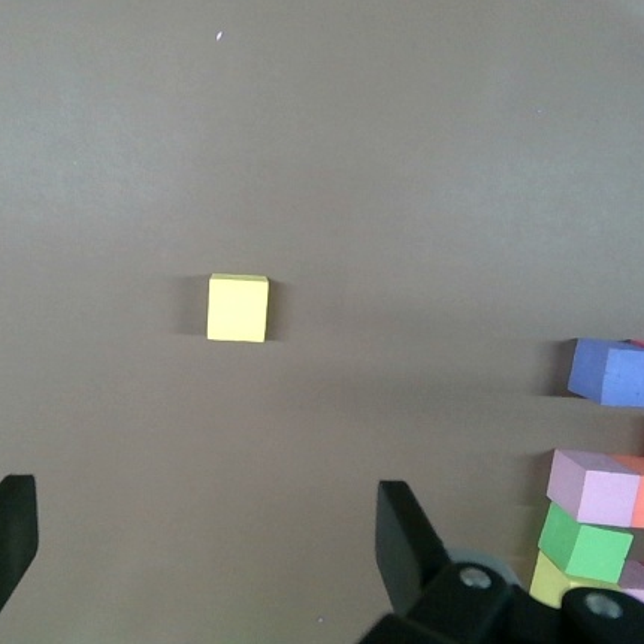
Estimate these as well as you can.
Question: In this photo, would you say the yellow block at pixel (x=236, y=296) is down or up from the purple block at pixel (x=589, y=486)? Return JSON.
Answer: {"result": "up"}

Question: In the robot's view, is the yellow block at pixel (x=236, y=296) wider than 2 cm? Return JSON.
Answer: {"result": true}

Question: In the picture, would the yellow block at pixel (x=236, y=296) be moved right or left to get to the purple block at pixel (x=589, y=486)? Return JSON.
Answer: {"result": "right"}

